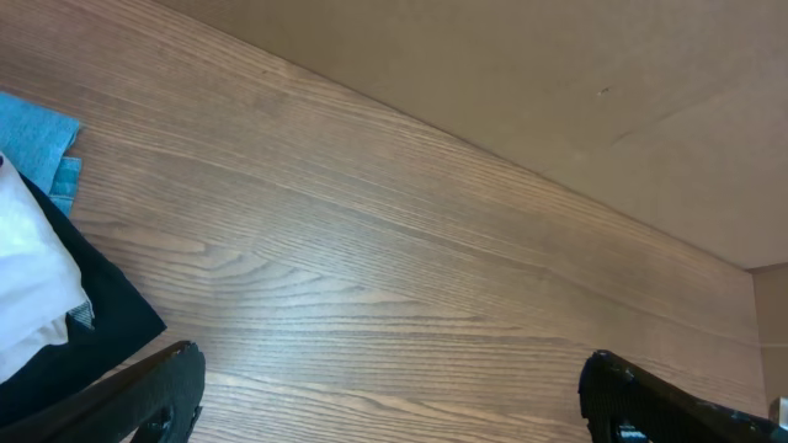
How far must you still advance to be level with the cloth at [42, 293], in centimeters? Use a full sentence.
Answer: The approach depth from the fingertips to the cloth at [42, 293] is about 15.7 centimeters.
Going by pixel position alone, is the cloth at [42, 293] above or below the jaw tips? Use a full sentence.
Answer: In the photo, the cloth at [42, 293] is above the jaw tips.
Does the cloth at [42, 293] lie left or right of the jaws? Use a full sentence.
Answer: Horizontally, the cloth at [42, 293] is offset from the gripper to the left.
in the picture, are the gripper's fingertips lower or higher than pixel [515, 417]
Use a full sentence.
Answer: In the picture, the gripper's fingertips appear higher than pixel [515, 417].
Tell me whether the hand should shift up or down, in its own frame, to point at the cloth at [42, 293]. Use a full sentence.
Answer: For pointing at the cloth at [42, 293], the required vertical shift in the gripper's own frame is down.
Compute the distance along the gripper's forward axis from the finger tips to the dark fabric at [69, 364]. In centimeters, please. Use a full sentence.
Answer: The forward offset of the dark fabric at [69, 364] from the gripper's fingertips along the tool axis is 17.3 centimeters.
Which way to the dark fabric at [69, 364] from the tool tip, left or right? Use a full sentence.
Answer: The side of the gripper that the dark fabric at [69, 364] is on is the left.
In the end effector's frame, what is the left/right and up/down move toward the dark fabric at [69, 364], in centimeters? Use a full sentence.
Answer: To center the dark fabric at [69, 364] on the tool axis, the gripper moves 27.3 centimeters left and 18.1 centimeters down.
